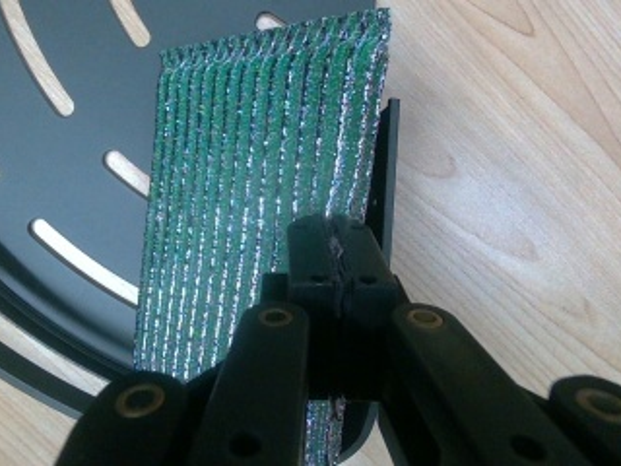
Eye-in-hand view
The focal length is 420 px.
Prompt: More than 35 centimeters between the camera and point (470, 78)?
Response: no

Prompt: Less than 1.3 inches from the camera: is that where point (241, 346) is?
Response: no

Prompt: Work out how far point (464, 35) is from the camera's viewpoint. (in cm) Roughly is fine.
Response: It's 17 centimeters away.

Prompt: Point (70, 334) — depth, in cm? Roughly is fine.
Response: That's 16 centimeters.

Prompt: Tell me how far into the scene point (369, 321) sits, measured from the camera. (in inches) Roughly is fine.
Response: Point (369, 321) sits about 3 inches away.

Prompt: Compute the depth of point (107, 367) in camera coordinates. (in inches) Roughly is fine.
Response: Point (107, 367) sits about 6 inches away.

